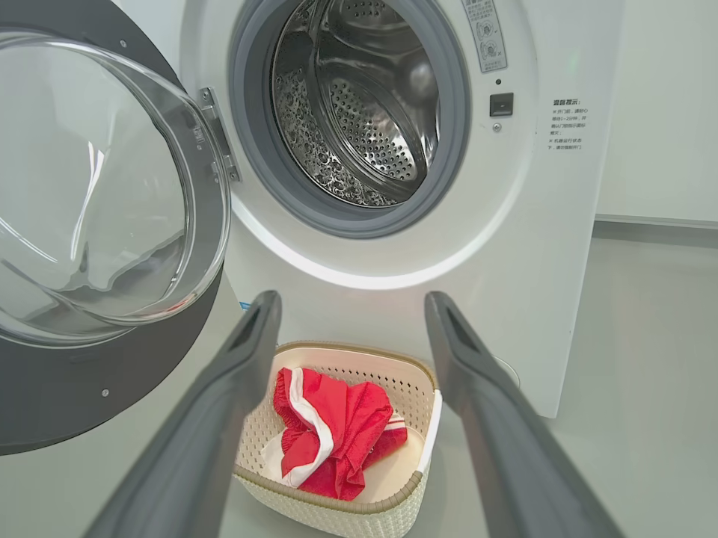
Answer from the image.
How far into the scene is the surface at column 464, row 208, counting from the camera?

0.407 meters

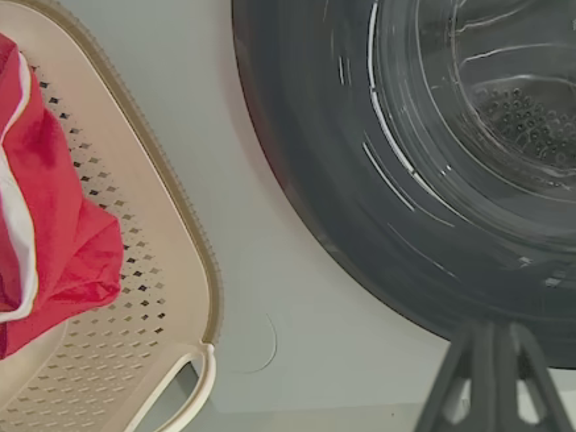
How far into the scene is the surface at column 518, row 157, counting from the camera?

0.410 meters

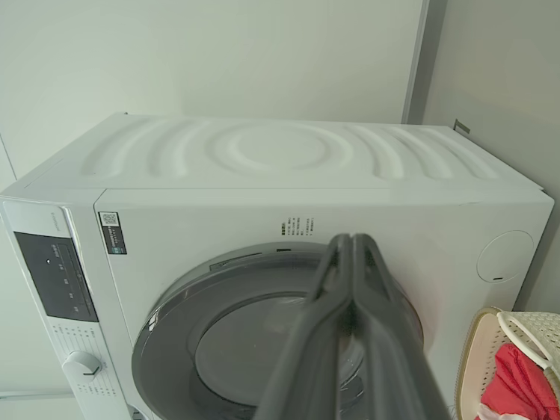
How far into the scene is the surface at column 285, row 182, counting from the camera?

0.368 meters

